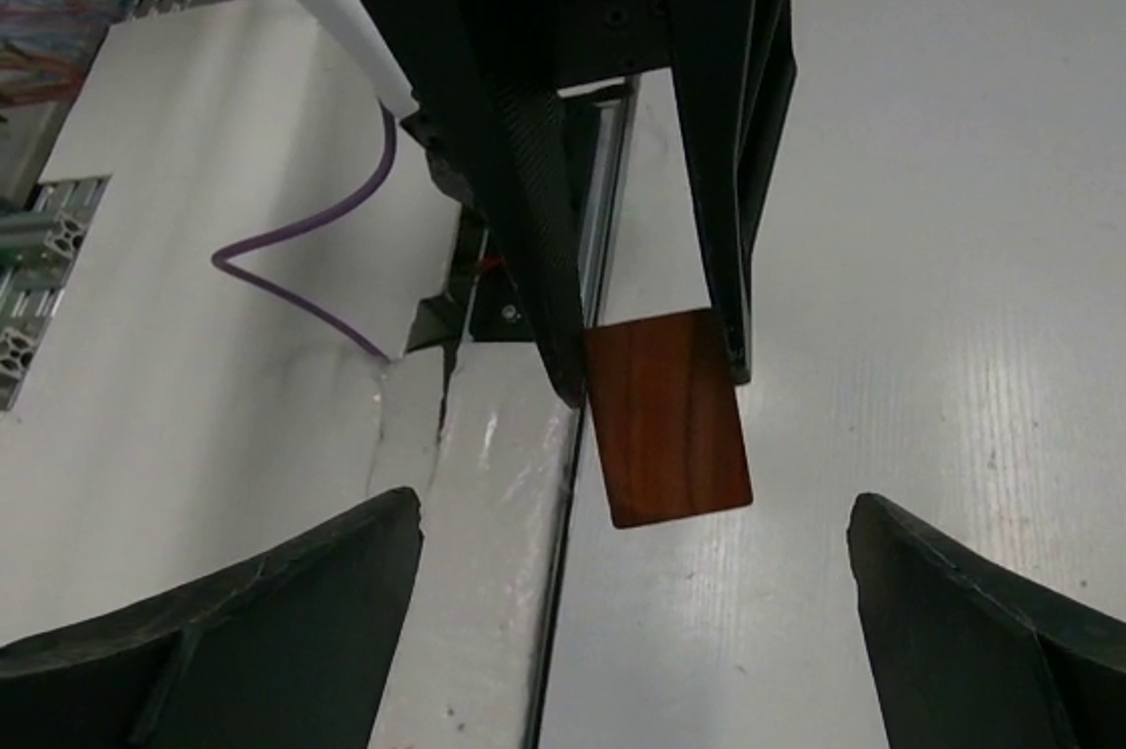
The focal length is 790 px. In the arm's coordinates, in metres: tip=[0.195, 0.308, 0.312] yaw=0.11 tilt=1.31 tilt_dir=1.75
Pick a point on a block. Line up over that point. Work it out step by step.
Block: at (669, 417)
Going straight down, the gripper lands at: (652, 529)
Offset right in the picture ≈ 0.005 m
Offset up in the picture ≈ 0.021 m
Picture right, in the arm's axes = (cos(yaw), sin(yaw)) = (cos(0.11), sin(0.11)) = (0.994, 0.110)
Picture up, in the arm's axes = (-sin(yaw), cos(yaw)) = (-0.110, 0.994)
Move = offset right * picture right + offset up * picture up = 0.005 * (0.994, 0.110) + 0.021 * (-0.110, 0.994) = (0.003, 0.021) m
Goal = tip + move = (0.195, 0.308) + (0.003, 0.021) = (0.198, 0.329) m
Distance to move = sqrt(0.003^2 + 0.021^2) = 0.021 m
Already lined up (within 0.02 m)? 0.021 >= 0.02, so no
